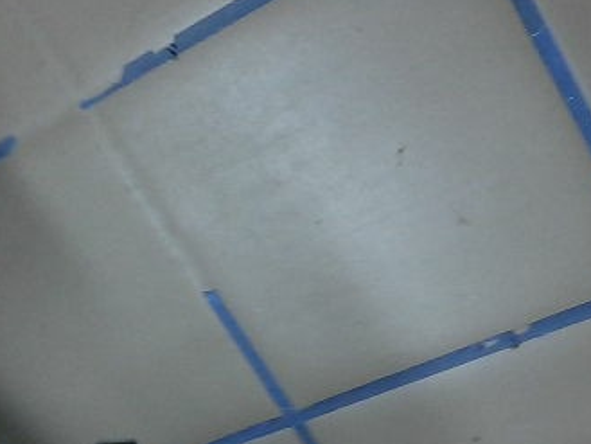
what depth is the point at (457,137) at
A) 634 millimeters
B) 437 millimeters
B) 437 millimeters
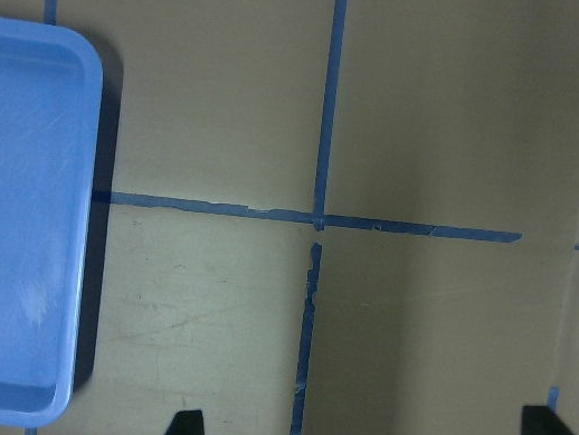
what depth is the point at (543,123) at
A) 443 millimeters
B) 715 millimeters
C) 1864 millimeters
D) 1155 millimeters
A) 443 millimeters
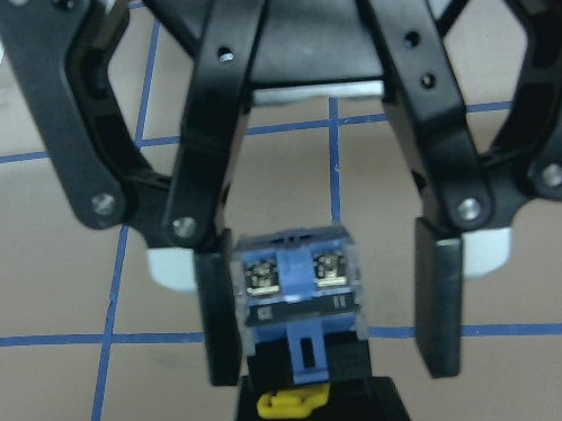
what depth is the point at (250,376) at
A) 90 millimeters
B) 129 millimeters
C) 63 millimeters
B) 129 millimeters
